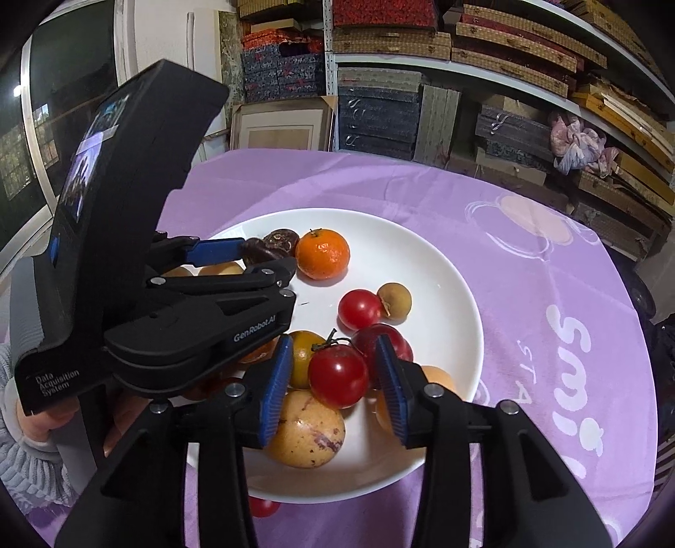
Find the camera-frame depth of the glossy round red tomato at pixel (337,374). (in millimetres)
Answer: 118 millimetres
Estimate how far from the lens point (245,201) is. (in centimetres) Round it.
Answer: 38 centimetres
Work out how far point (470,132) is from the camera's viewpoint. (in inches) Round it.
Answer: 38 inches
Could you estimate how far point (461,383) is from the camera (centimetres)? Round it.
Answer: 13 centimetres
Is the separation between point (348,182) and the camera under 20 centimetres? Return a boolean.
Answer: false
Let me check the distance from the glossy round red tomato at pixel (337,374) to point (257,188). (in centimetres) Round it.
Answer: 38 centimetres
